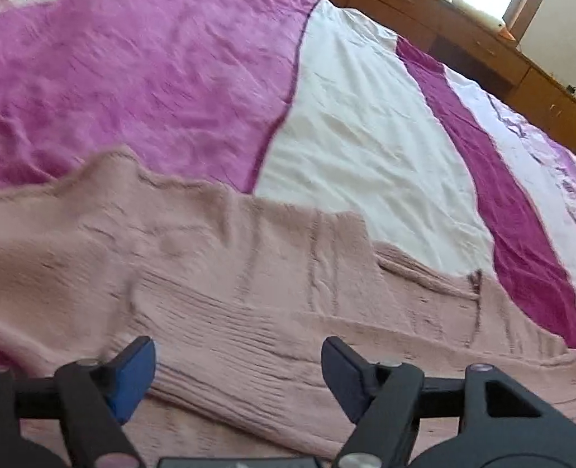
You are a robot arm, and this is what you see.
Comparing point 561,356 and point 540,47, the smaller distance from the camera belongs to point 561,356.
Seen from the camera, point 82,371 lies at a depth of 8.7 centimetres.
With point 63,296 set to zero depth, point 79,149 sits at 8.5 centimetres.
